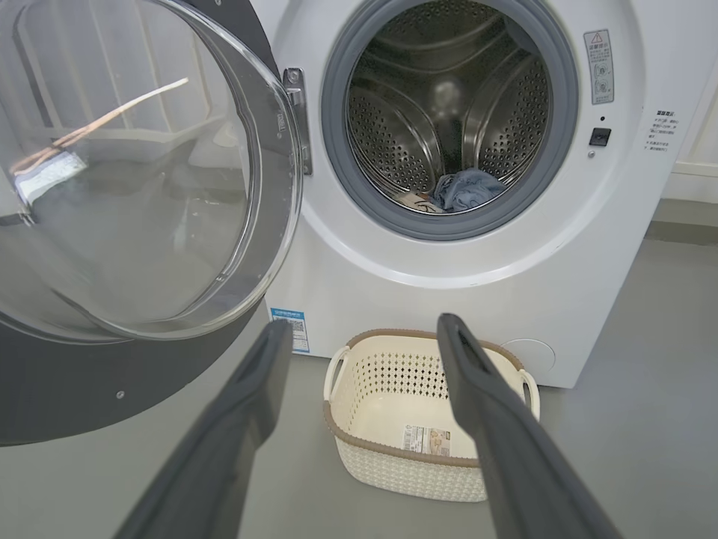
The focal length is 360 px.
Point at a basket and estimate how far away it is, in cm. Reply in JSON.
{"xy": [387, 412], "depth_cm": 60.6}
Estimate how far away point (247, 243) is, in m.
0.388
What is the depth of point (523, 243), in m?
0.515
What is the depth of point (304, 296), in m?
0.618
